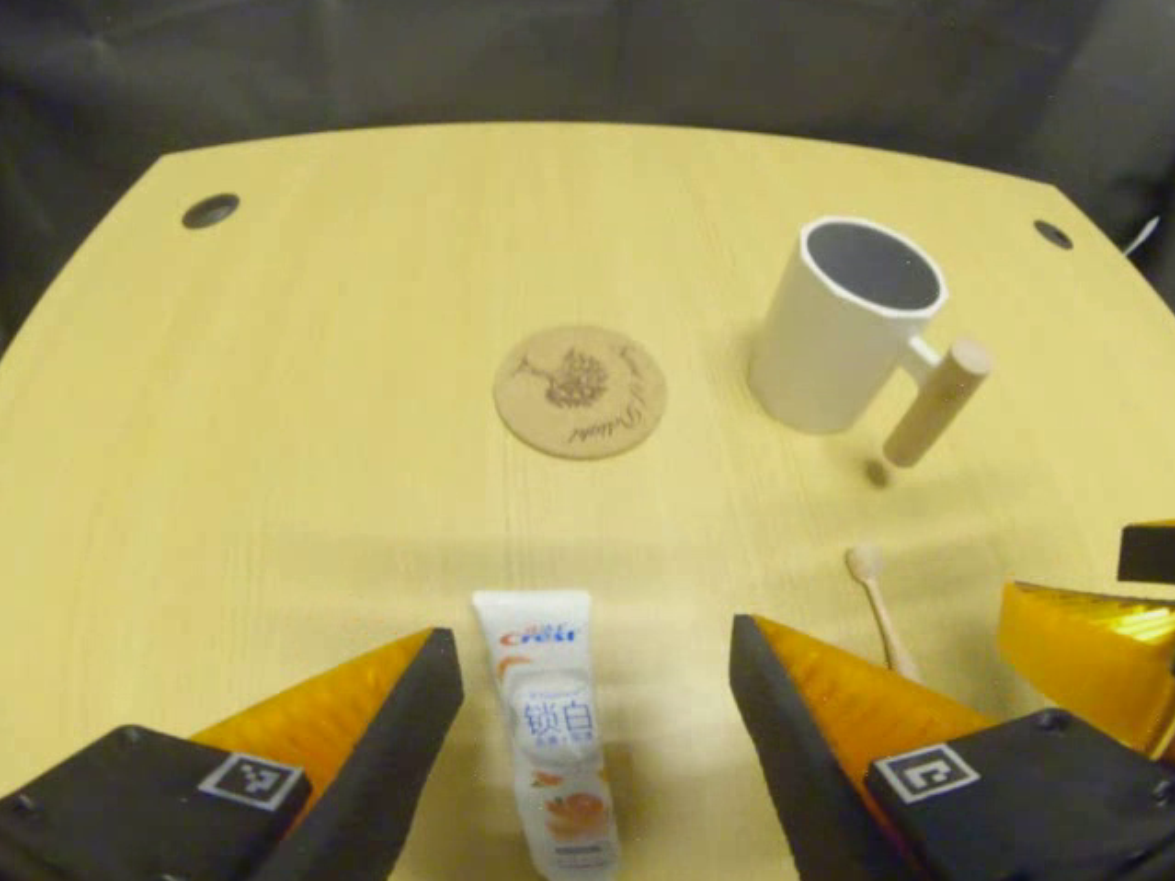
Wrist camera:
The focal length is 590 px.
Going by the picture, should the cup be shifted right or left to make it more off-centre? right
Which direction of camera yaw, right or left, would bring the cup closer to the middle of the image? right
